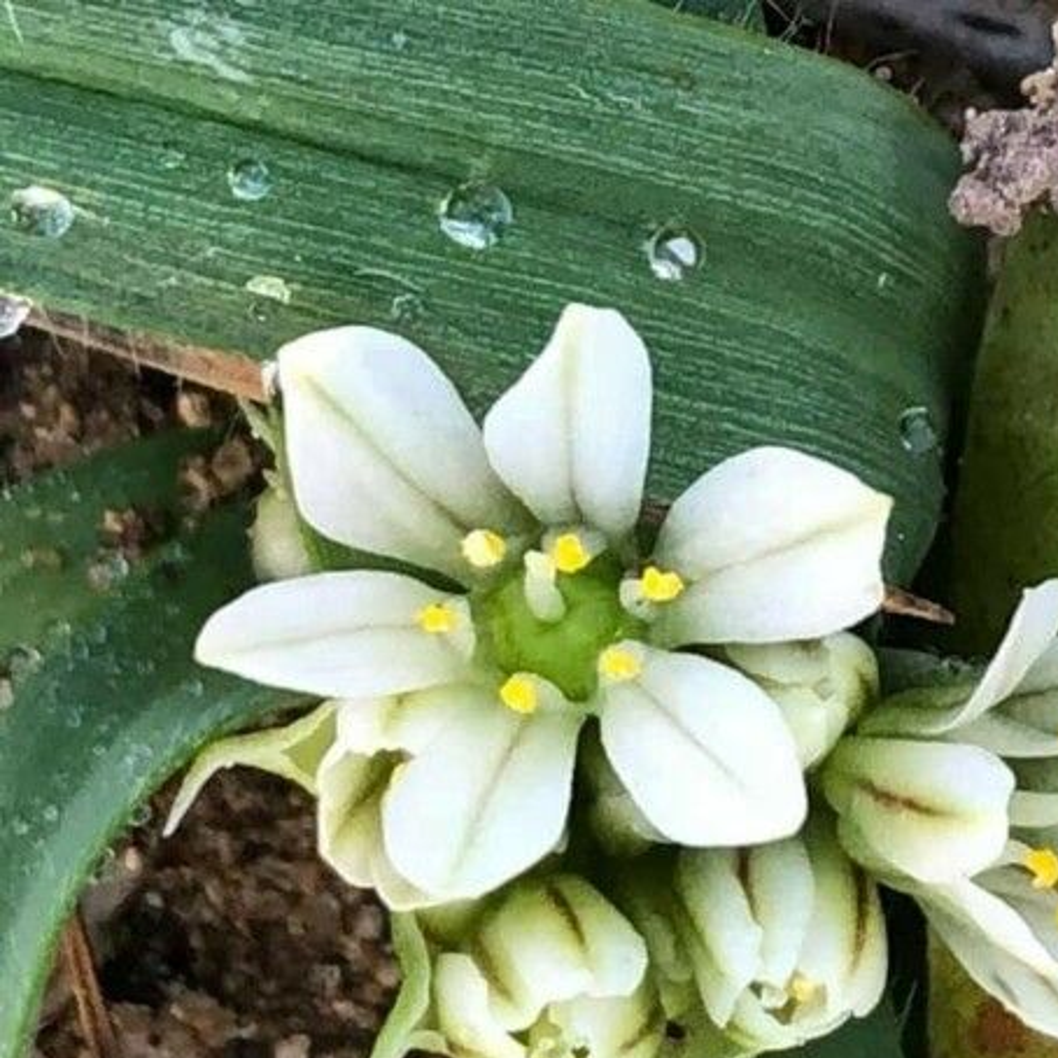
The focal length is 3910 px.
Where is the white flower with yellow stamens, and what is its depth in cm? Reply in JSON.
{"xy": [546, 600], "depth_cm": 8.7}
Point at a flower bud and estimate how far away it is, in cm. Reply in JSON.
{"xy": [548, 1005], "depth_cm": 8.6}
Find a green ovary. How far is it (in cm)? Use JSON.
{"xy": [558, 637], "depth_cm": 8.7}
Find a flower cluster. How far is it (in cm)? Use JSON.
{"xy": [702, 744], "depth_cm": 8.5}
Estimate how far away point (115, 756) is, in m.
0.089
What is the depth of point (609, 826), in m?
0.089
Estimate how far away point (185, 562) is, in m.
0.094
